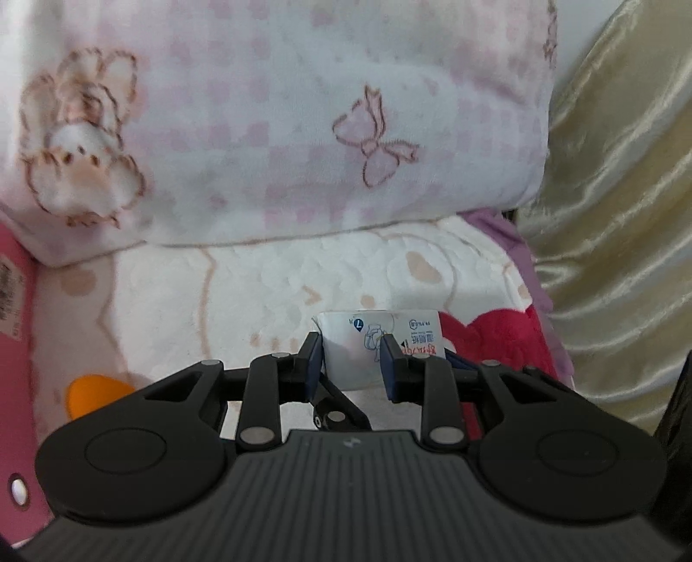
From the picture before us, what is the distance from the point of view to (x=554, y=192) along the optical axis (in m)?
0.58

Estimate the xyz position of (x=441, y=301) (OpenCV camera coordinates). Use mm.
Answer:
(82, 30, 279)

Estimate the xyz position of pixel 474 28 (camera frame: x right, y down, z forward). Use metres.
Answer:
(0.101, -0.193, 0.194)

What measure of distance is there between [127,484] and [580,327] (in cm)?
67.0

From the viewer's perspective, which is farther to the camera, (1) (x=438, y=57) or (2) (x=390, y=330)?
(1) (x=438, y=57)

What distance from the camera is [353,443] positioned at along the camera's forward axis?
5.8 centimetres

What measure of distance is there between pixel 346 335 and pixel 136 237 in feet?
0.55

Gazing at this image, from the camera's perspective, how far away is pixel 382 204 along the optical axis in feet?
0.87

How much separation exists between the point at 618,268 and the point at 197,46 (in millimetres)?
669

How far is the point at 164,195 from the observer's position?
18.9cm

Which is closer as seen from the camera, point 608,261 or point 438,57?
point 438,57

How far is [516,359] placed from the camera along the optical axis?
0.881 feet

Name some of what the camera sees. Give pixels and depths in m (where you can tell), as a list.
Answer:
- gold satin curtain (627, 216)
- fleece blanket (260, 281): 0.233 m
- pink-checked pillow (303, 130): 0.201 m

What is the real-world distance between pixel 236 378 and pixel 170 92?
6.91 inches

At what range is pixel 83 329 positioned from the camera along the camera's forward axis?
0.548 feet

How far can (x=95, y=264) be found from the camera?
7.43 inches

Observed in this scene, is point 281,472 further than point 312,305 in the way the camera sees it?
No

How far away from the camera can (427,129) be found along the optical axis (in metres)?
0.23
